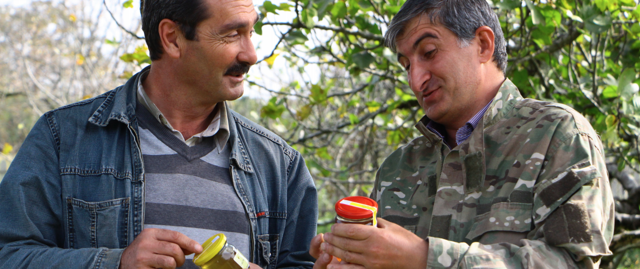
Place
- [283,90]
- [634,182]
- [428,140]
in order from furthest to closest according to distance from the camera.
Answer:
1. [283,90]
2. [634,182]
3. [428,140]

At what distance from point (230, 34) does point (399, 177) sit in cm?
96

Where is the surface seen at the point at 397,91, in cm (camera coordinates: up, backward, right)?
(37, -423, 66)

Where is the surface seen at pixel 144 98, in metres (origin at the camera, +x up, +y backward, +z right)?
(0.16, -2.17, -0.77)

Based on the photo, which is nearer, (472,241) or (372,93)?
(472,241)

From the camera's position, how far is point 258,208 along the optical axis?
7.19 ft

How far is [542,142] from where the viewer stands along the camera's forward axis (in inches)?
64.1

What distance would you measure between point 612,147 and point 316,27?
7.86ft

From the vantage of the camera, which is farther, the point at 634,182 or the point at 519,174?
the point at 634,182

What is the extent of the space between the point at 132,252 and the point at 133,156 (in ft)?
1.54

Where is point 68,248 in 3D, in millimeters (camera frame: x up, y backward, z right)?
(-433, -1884, -956)

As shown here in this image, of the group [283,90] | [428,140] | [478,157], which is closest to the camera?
[478,157]

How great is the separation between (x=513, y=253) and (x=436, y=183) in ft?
1.83

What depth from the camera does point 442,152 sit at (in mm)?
2039

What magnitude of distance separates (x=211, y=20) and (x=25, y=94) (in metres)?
8.28

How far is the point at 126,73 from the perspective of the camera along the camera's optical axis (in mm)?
4250

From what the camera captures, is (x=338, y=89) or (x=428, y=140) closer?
(x=428, y=140)

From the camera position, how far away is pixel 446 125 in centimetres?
210

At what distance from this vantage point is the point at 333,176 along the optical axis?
6164 millimetres

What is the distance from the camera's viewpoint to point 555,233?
56.7 inches

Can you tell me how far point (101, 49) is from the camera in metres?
7.23

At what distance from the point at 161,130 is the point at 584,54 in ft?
9.58

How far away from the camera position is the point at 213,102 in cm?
221
